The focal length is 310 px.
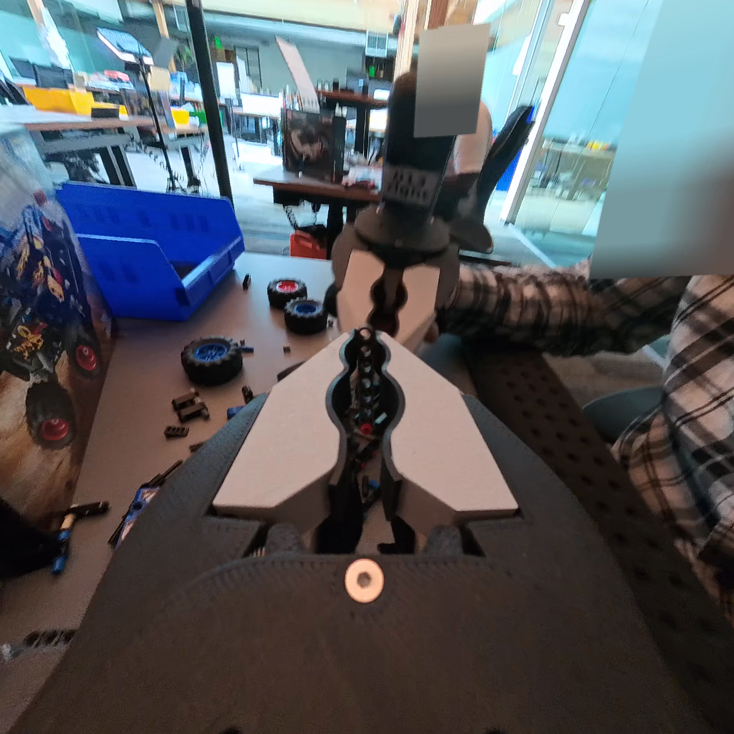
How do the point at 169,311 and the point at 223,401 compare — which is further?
the point at 169,311

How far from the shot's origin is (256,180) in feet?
4.573

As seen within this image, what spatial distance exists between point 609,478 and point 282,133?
6.366 ft

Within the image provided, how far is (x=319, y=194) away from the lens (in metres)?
1.472

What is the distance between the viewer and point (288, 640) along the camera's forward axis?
0.043 meters

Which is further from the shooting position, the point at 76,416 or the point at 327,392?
the point at 76,416

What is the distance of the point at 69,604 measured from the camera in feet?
0.556

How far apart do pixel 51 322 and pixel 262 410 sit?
24.9 centimetres

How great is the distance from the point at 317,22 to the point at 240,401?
6.705 metres

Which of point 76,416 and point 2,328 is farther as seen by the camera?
point 76,416

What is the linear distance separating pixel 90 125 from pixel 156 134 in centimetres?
74.5

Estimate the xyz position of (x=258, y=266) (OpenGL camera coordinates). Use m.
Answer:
(-0.191, 0.176, -0.541)

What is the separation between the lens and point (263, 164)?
14.204ft

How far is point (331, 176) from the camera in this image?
145.2cm

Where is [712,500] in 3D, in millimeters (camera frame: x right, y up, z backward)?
(254, -99, -226)

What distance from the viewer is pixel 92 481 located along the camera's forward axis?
0.223 m

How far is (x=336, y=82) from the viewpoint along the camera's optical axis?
206.8 cm

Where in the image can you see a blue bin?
(158, 246)
